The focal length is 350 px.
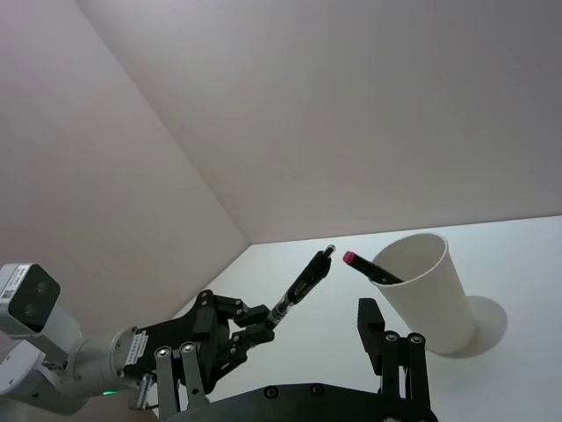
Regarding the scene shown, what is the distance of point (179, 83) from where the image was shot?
31.79 inches

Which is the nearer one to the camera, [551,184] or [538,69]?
[538,69]

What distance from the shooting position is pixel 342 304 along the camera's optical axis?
553mm

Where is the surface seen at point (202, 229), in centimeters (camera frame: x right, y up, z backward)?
(-21.2, -4.9, -96.1)

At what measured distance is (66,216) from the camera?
75.3 centimetres

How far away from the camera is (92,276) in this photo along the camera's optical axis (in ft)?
2.557

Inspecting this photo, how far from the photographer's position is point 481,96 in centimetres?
42.4

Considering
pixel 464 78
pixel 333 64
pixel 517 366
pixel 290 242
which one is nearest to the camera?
pixel 517 366

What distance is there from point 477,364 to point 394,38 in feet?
1.303

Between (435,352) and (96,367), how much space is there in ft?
1.155

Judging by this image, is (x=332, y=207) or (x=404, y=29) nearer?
(x=404, y=29)

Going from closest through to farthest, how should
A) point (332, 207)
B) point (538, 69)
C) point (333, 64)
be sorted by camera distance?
point (538, 69) < point (333, 64) < point (332, 207)

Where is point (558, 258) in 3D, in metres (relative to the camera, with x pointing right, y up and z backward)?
(0.322, -0.055, -0.395)

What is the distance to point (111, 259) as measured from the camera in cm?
80.9

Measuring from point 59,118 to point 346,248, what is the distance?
683 mm

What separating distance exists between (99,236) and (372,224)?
611mm

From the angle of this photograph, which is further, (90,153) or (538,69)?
(90,153)

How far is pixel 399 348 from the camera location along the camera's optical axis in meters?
0.150

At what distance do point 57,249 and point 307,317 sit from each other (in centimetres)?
55.7

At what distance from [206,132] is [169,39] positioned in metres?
0.224

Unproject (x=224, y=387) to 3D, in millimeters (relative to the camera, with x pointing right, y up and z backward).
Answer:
(-90, -290, -567)

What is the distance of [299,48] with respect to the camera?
0.550 meters

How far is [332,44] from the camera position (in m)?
0.510
